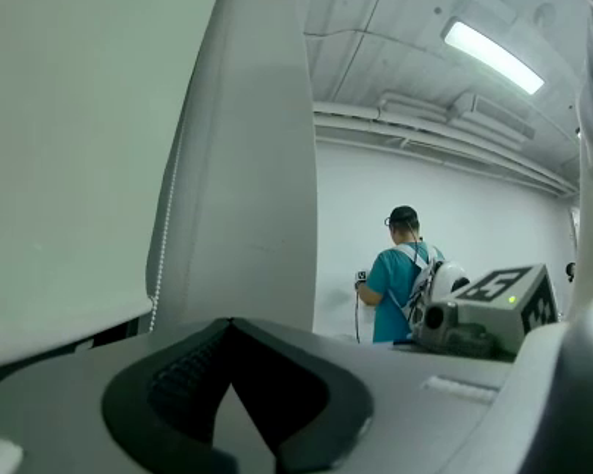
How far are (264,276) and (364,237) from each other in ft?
6.710

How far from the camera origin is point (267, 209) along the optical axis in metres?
0.300

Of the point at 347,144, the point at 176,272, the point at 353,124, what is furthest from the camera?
the point at 347,144

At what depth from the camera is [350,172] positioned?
2.262 m

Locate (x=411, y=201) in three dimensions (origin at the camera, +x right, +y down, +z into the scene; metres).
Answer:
(1.266, -0.356, 2.401)

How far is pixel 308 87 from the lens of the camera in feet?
1.161

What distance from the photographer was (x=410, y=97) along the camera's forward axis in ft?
6.613

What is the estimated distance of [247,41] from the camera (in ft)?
1.157

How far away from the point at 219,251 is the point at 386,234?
7.335 feet

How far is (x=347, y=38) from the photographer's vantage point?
1396 millimetres

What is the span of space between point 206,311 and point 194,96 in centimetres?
34.9

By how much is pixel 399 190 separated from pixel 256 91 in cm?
238.5

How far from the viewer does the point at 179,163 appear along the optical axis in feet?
0.924

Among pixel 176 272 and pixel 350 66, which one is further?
pixel 350 66

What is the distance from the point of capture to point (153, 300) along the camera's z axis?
0.245m

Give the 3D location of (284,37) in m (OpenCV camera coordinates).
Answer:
(0.000, -0.424, 0.373)

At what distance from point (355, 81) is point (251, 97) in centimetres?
204.4

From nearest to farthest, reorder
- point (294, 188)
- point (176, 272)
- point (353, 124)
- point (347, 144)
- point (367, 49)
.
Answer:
point (176, 272)
point (294, 188)
point (367, 49)
point (353, 124)
point (347, 144)

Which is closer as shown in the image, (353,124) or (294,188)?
(294,188)

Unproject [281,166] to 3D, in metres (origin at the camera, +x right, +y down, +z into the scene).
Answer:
(-0.020, -0.103, 0.315)

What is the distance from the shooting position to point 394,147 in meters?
2.360

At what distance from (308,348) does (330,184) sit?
2207mm

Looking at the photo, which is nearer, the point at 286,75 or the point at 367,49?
the point at 286,75
